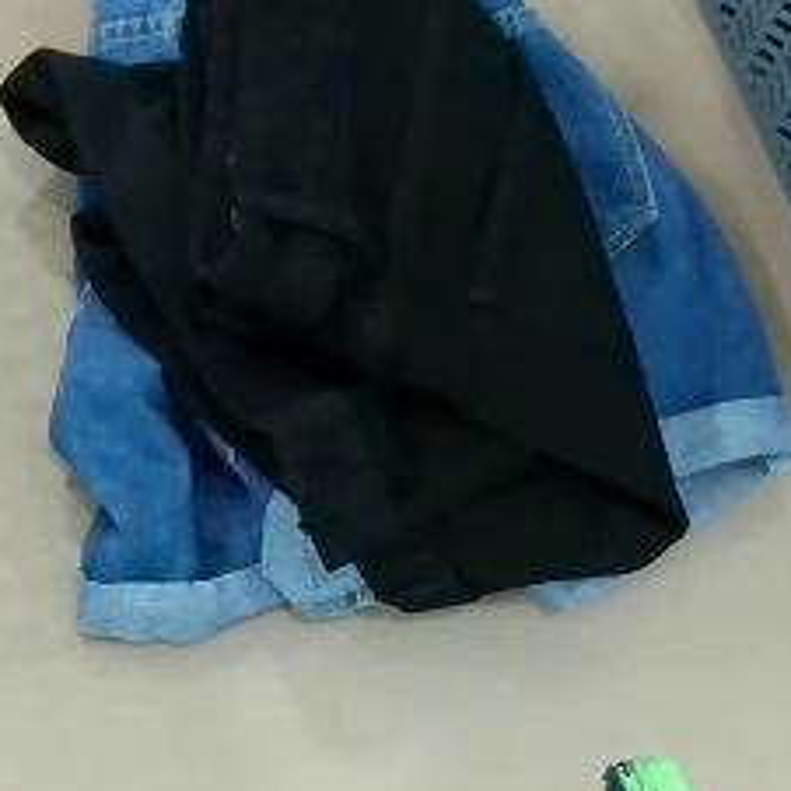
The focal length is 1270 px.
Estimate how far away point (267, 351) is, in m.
0.434
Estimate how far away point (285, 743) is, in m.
0.462
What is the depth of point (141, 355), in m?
0.463
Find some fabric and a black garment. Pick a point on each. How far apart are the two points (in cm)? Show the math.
Fabric: pixel (194, 547), depth ≈ 46.0 cm
Black garment: pixel (334, 218), depth ≈ 42.8 cm
Offset in the image plane ≈ 12.5 cm
Depth offset = 46.0 − 42.8 = 3.2 cm
Straight-line distance = √(offset in the image plane² + depth offset²) = √(12.5² + 3.2²) = 12.9 cm
